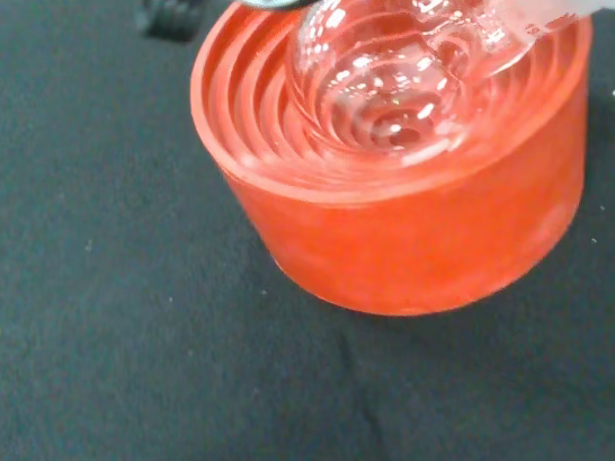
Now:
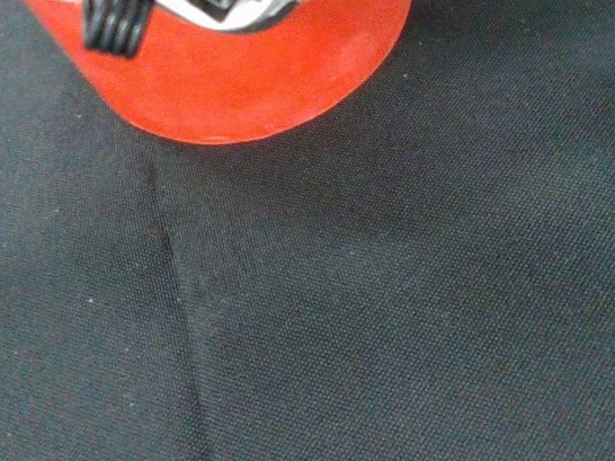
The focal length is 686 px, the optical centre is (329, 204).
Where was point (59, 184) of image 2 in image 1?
[253, 363]
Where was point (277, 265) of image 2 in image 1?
[500, 447]
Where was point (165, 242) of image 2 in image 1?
[372, 424]
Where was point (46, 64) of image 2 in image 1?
[223, 242]
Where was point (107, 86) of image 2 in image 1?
[311, 270]
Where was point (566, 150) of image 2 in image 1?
out of view
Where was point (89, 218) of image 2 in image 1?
[289, 398]
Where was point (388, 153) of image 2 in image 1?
[594, 323]
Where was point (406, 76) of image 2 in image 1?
[594, 240]
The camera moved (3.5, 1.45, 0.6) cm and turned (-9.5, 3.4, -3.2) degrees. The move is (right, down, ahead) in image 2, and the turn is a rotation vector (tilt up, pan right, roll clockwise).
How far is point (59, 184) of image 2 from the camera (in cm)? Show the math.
Match in image 1: (253, 363)
Lens distortion: small
Without the rotation = (253, 363) rotated by (9.5, -3.4, 3.2) degrees = (208, 242)
Disparity in x = 208 - 59 = 149 px
Pixels from centre = 208 - 329 = -121 px
Depth = (focal length * move right - pixels from centre * move ahead) / disparity = (686 * 3.5 - (-121) * 0.6) / 149 = (2401 - (-72.6)) / 149 = 2473.6 / 149 = 16.6 cm
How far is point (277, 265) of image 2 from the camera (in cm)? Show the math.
Match in image 1: (500, 447)
Lens distortion: small
Without the rotation = (500, 447) rotated by (9.5, -3.4, 3.2) degrees = (441, 330)
Disparity in x = 441 - 277 = 164 px
Pixels from centre = 441 - 329 = 112 px
Depth = (focal length * move right - pixels from centre * move ahead) / disparity = (686 * 3.5 - 112 * 0.6) / 164 = (2401 - 67.2) / 164 = 2333.8 / 164 = 14.2 cm
